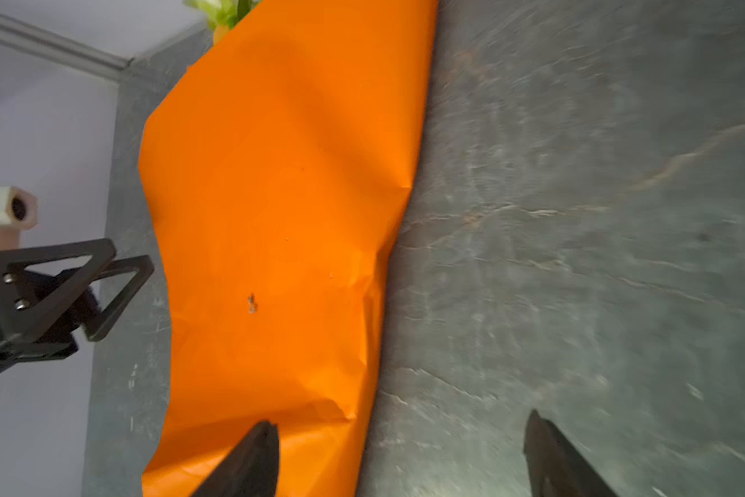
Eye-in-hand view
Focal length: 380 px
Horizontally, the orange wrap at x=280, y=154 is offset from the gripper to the left.
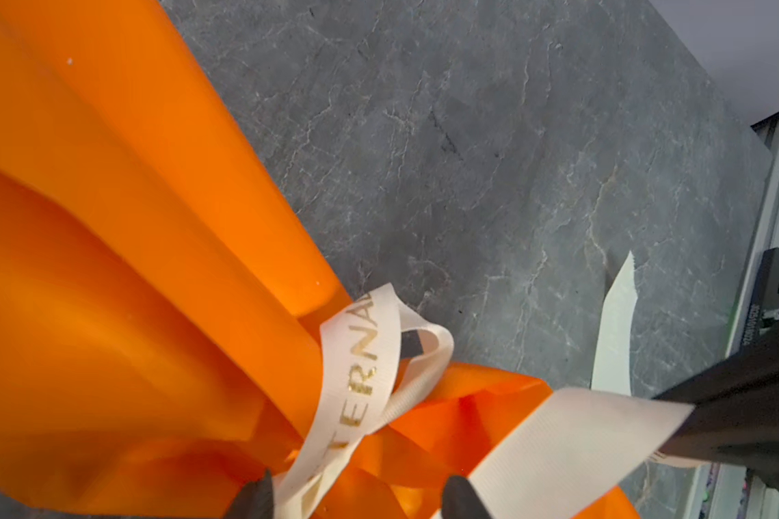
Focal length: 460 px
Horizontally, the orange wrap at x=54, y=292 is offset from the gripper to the left.
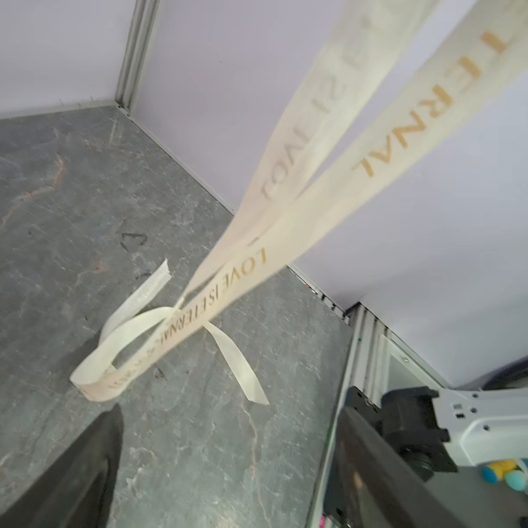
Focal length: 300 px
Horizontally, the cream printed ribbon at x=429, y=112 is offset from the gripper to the right.
